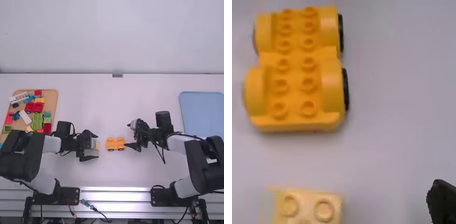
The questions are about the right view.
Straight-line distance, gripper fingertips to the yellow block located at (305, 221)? Approximately 19 mm.
